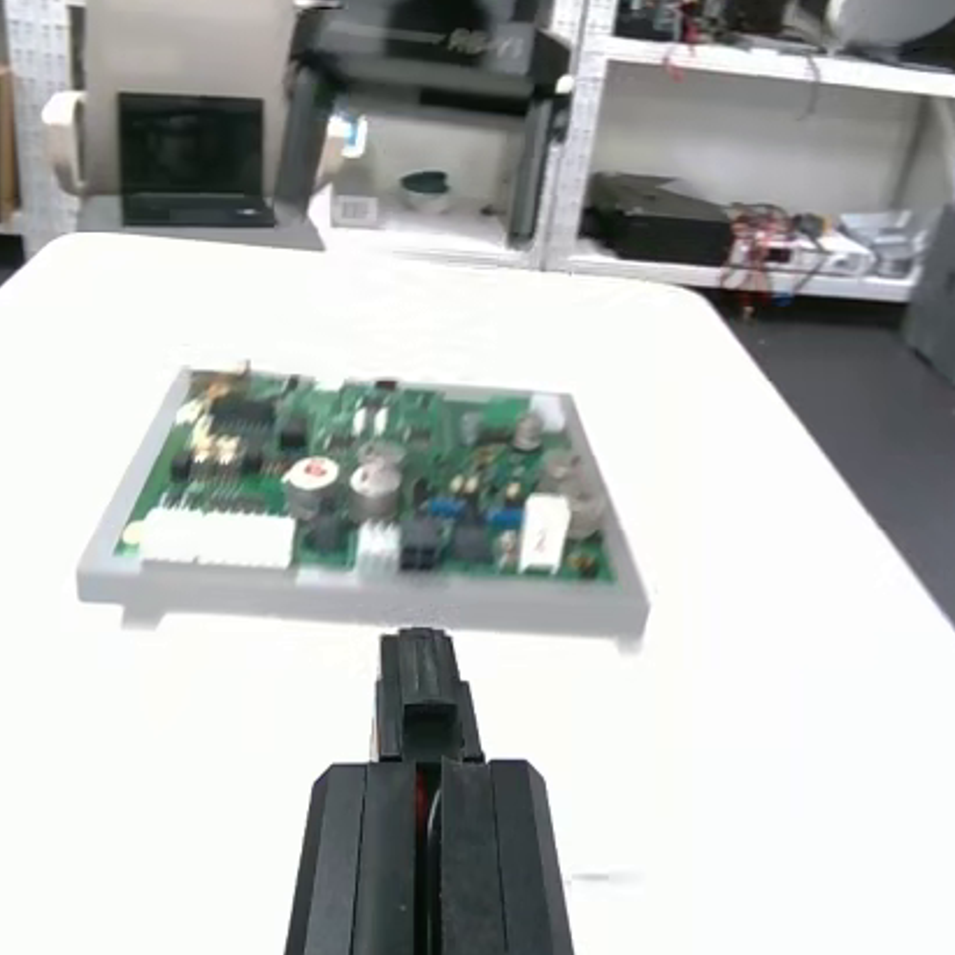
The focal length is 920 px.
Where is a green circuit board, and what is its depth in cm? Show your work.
Position in the image: (470, 482)
Endpoints: (155, 461), (551, 487)
Apparent size = sqrt((551 - 155)^2 + (487 - 461)^2) = 397 px
Actual size: about 15.8 cm
Depth = focal length * actual size / apparent size = 920 * 15.8 / 397 = 36.6 cm
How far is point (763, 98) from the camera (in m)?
3.00
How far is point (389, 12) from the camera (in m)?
0.36
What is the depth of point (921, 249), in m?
3.01
